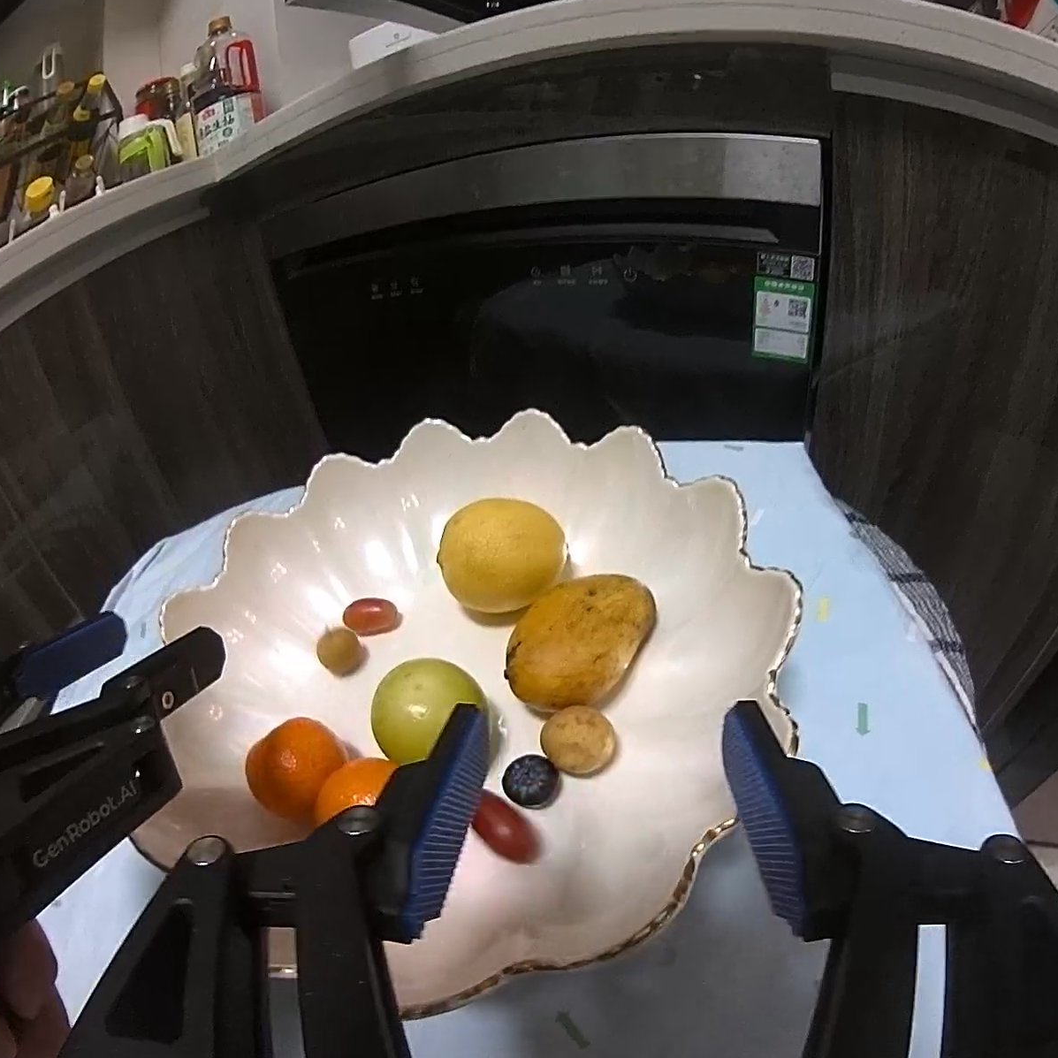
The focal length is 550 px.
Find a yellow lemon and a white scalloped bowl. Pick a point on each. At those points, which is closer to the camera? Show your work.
Yellow lemon: at (500, 550), depth ≈ 23.5 cm
White scalloped bowl: at (628, 833), depth ≈ 17.6 cm
Compare the depths: 17.6 < 23.5
Closer to the camera: white scalloped bowl
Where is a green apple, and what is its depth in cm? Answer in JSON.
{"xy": [412, 702], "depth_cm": 18.4}
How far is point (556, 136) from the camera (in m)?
0.310
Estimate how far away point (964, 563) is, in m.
0.430
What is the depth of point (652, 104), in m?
0.273
